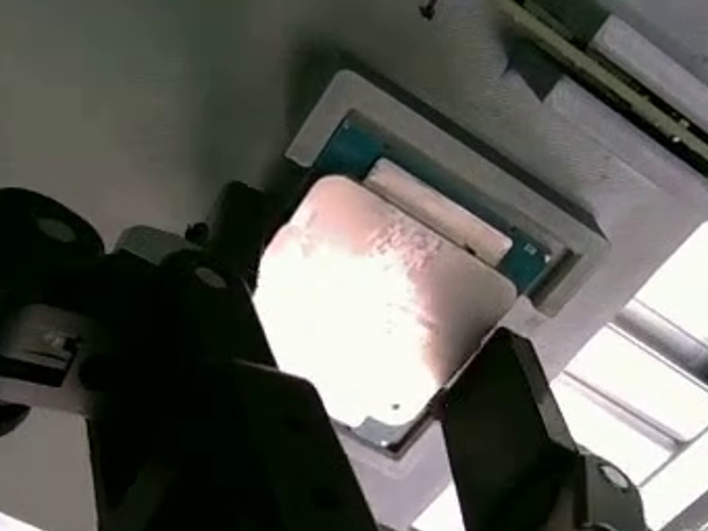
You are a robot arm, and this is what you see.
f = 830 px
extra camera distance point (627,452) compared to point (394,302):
46 millimeters
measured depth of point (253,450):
82 millimeters
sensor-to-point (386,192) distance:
142 millimeters
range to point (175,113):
148 millimeters
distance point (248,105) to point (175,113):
13 millimeters
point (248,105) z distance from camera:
148 millimeters
